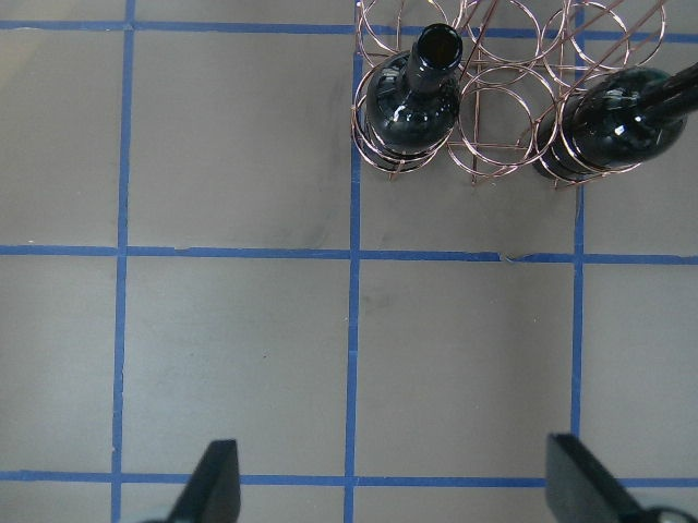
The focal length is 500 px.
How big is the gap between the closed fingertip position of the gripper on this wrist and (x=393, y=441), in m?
0.397

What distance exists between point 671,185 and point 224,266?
1.587 ft

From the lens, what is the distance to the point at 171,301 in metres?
0.530

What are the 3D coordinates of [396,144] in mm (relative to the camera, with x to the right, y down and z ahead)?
(31, -87, 385)

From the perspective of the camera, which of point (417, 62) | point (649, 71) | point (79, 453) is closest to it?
point (417, 62)

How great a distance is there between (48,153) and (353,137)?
322mm

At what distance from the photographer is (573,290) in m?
0.535

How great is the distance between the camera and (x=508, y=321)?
1.753ft

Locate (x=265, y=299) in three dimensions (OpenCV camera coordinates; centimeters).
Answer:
(-9.5, 4.3, 53.1)

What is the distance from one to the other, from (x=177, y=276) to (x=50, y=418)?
0.659 feet

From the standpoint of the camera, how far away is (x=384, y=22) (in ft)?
1.755

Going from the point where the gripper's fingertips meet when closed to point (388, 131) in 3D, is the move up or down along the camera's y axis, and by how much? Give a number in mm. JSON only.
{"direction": "up", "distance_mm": 155}

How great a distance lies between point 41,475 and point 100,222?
0.274 meters

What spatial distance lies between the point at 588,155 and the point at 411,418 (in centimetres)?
31.1

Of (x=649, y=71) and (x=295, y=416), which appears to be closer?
(x=649, y=71)

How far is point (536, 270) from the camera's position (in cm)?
53.5

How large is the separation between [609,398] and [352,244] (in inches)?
12.52

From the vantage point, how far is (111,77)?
0.530 metres

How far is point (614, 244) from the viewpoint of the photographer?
21.10 inches

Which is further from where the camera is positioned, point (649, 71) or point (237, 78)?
point (237, 78)

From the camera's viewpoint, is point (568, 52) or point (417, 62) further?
point (568, 52)

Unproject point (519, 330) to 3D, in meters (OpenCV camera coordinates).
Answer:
(0.174, 0.077, 0.534)

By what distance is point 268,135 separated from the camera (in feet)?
1.746

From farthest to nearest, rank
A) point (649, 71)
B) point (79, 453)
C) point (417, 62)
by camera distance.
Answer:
1. point (79, 453)
2. point (649, 71)
3. point (417, 62)

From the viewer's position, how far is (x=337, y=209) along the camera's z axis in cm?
53.3

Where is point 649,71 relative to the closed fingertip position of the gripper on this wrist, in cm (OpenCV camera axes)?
(20.1, -19.5, 20.1)

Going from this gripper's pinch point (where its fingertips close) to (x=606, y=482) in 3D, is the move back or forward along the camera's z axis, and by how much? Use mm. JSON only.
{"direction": "back", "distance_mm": 43}
